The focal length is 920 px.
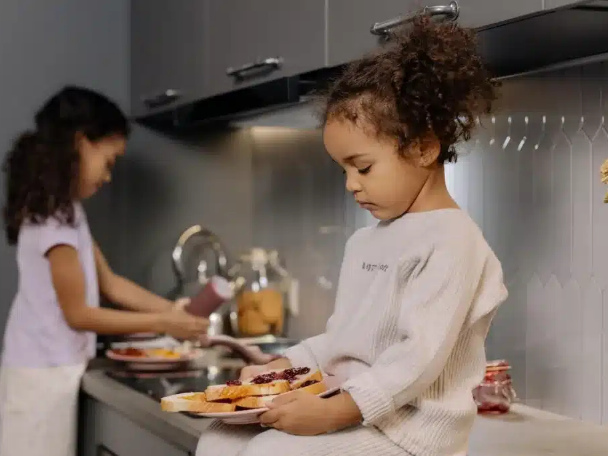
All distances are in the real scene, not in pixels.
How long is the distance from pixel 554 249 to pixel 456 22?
1.61 ft

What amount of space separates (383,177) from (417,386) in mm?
251

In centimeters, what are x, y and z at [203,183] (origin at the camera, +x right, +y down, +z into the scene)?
(-28, -13, 261)

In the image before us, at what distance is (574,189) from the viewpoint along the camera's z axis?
1.52m

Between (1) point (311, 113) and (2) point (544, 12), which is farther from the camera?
(1) point (311, 113)

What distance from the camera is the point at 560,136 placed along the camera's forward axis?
155 centimetres

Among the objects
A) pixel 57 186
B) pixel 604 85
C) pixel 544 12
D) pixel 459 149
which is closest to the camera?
pixel 544 12

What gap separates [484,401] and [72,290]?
3.11ft

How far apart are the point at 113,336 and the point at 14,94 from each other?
0.69 m

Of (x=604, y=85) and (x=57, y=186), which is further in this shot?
(x=57, y=186)

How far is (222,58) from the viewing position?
1998 mm

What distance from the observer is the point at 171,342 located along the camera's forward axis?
2.36 metres

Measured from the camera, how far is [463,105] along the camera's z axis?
1088mm

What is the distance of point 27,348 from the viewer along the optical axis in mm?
2082

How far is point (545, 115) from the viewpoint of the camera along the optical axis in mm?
1583

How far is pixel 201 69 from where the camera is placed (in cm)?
210

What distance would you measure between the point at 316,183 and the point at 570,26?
1.15 m

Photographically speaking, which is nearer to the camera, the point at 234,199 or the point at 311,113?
the point at 311,113

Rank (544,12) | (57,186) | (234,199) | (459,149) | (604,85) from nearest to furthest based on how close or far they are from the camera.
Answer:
(544,12), (604,85), (459,149), (57,186), (234,199)

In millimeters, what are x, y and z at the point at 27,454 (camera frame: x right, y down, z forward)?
(-608, 500, 2033)

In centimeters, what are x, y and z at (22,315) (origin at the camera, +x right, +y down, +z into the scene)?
(-65, 20, 212)

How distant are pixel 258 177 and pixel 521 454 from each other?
58.0 inches

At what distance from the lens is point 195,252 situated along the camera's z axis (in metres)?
2.61
